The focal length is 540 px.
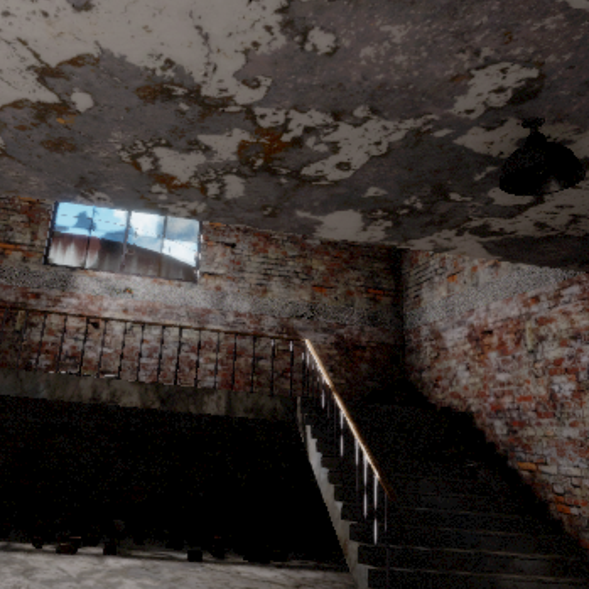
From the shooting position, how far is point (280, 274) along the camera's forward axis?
955cm

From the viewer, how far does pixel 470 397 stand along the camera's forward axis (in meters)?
8.09

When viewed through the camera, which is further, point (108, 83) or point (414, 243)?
point (414, 243)

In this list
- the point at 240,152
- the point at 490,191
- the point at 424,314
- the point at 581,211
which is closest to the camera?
the point at 240,152

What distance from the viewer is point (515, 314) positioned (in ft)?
24.0

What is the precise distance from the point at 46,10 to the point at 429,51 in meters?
1.93

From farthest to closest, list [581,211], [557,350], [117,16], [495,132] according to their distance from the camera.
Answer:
1. [557,350]
2. [581,211]
3. [495,132]
4. [117,16]

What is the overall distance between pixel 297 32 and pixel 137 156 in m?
1.76

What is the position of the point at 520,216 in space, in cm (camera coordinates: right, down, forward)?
(185, -69, 484)

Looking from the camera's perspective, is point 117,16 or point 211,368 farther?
point 211,368

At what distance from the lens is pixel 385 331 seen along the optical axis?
9906 millimetres

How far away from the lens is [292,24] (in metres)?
2.53

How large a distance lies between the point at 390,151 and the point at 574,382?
12.9 feet

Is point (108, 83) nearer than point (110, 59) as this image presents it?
No

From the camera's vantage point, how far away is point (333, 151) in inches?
148

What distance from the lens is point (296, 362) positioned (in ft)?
30.5

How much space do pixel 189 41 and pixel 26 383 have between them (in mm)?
5373

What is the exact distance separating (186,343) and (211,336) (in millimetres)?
436

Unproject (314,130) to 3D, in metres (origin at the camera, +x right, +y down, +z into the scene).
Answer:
(0.12, -1.08, 3.49)

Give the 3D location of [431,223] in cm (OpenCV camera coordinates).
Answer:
(118, -67, 504)

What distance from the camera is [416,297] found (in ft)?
31.9

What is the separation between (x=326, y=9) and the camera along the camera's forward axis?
2.44 m

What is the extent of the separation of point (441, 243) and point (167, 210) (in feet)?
8.82
